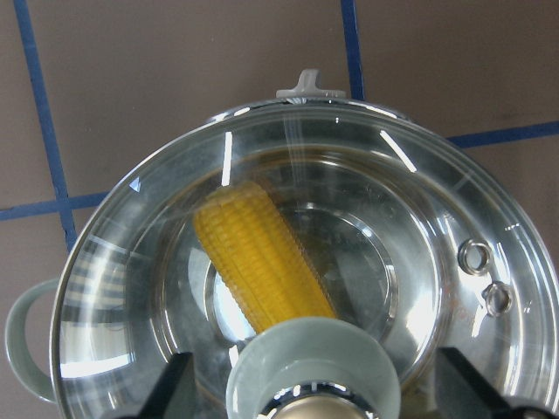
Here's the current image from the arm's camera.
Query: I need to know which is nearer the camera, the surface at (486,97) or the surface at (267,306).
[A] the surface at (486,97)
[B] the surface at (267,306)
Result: [B] the surface at (267,306)
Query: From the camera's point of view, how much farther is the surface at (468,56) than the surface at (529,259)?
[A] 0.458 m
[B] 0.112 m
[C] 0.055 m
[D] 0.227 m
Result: [B] 0.112 m
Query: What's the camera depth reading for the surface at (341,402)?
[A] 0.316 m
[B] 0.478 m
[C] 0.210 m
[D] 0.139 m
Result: [D] 0.139 m
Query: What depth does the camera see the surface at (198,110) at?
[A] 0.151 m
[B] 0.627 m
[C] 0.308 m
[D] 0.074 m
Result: [C] 0.308 m
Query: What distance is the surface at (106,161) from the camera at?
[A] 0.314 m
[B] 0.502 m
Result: [A] 0.314 m
